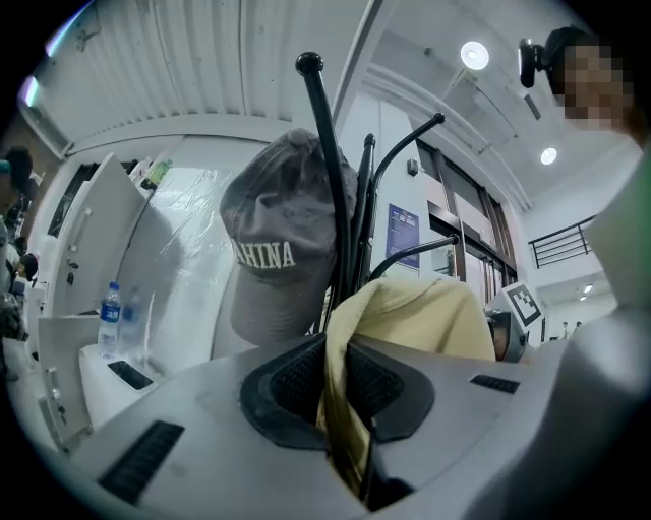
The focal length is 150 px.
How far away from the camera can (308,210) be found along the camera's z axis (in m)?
0.140

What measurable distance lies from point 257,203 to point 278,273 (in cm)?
6.2

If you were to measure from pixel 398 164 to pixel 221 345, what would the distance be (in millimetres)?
1789

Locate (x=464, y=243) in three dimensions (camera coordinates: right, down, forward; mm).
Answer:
(1772, -215, 1620)

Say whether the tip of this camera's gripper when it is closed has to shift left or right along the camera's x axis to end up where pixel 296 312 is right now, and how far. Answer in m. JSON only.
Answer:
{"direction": "left", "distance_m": 0.042}

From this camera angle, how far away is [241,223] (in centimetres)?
10.6

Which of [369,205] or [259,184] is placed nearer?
[259,184]

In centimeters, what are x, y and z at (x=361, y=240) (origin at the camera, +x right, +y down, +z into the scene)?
(4.3, -2.6, 19.8)

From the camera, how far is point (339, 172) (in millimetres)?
130

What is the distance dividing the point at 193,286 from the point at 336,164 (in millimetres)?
424

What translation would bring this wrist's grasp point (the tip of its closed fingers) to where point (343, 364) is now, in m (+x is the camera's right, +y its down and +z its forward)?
(0.002, 0.019, -0.017)

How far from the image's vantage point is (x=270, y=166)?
10.5cm

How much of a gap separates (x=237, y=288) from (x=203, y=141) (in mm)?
1553

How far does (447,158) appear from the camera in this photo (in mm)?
2415

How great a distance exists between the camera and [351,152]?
117.6cm

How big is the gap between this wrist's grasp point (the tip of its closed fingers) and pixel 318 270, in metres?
0.063

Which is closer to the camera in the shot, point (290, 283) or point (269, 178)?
point (269, 178)

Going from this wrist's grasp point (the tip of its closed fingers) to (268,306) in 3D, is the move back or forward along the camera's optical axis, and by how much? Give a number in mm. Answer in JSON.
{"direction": "forward", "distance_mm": 38}

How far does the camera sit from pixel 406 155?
1.369 metres

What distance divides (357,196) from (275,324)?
206mm

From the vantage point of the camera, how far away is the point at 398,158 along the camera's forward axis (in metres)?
1.312

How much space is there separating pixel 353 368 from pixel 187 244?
48.0cm

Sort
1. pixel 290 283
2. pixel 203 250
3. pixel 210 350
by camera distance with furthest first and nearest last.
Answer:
pixel 203 250 → pixel 210 350 → pixel 290 283

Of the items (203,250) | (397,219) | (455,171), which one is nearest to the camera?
(203,250)

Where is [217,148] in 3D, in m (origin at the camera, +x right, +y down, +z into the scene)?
(-0.872, -0.870, 0.887)

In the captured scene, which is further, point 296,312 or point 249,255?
point 296,312

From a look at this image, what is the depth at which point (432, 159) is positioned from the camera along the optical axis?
7.719ft
